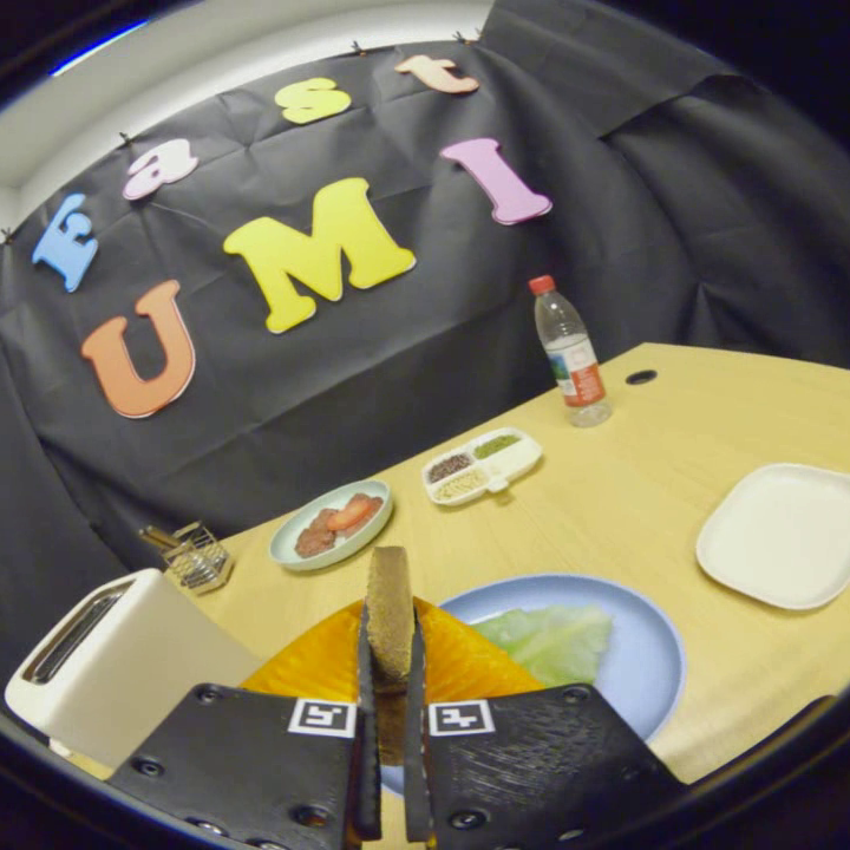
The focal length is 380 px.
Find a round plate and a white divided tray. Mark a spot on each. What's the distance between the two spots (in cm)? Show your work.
Round plate: at (281, 547), depth: about 51.2 cm
White divided tray: at (491, 470), depth: about 48.1 cm
Difference in the image plane: about 32.2 cm
Depth difference = 51.2 - 48.1 = 3.1 cm
Distance = sqrt(difference in the image plane^2 + depth difference^2) = sqrt(32.2^2 + 3.1^2) = 32.3 cm
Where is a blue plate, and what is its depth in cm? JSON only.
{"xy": [643, 665], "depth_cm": 13.8}
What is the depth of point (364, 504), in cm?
54.1
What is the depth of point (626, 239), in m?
0.73
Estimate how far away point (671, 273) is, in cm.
74.7
